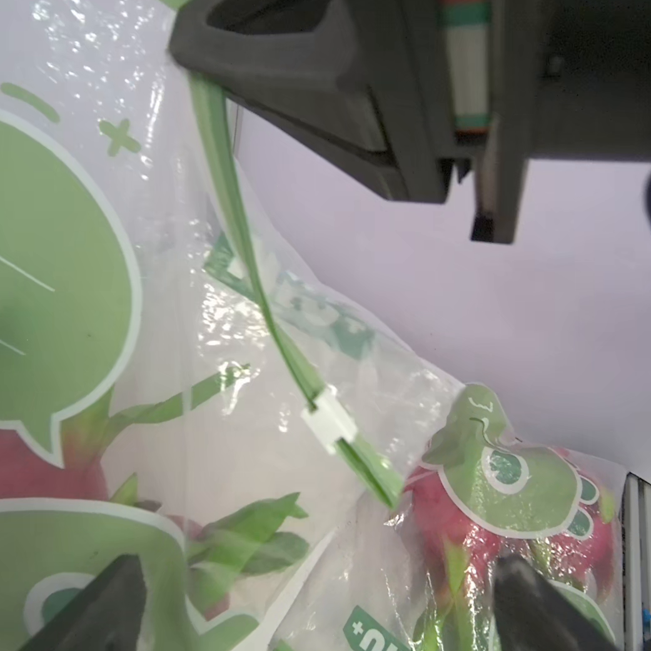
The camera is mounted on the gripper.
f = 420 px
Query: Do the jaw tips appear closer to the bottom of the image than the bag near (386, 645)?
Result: no
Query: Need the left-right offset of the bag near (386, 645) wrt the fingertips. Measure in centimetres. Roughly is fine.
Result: right 5
